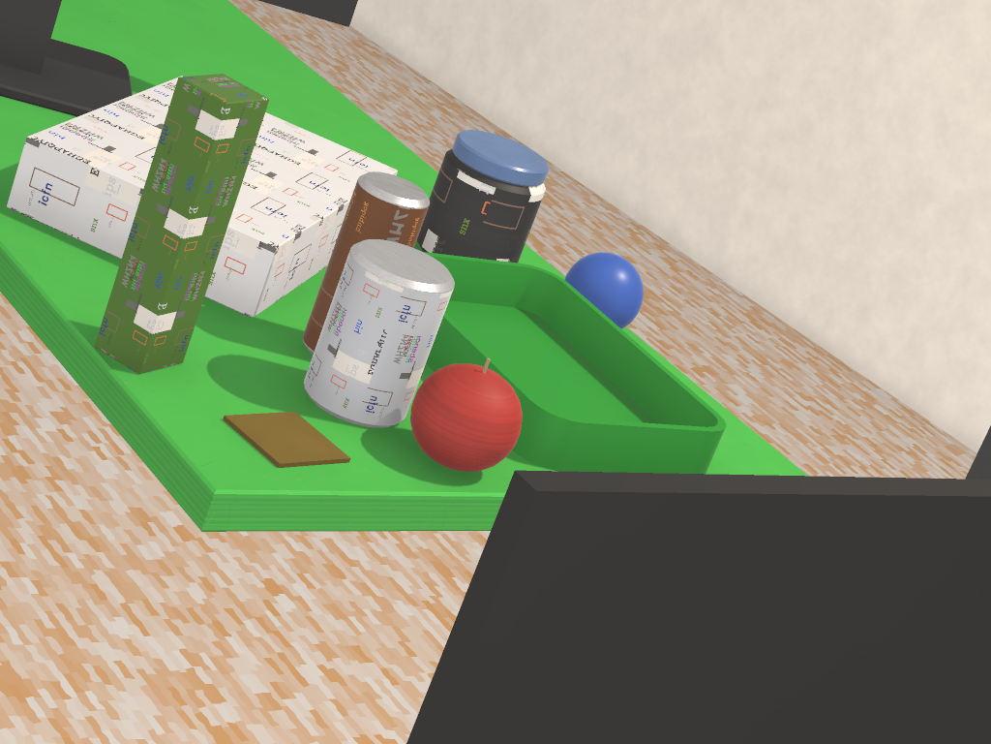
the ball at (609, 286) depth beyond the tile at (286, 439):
0.4 m.
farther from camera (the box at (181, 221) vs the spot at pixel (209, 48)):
The spot at pixel (209, 48).
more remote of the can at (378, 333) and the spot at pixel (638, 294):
The spot at pixel (638, 294).
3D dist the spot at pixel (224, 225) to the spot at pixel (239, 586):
1.6 m.
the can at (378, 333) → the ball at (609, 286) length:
0.4 m.
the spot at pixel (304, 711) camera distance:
2.8 m.
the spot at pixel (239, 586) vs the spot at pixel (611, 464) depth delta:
1.4 m.
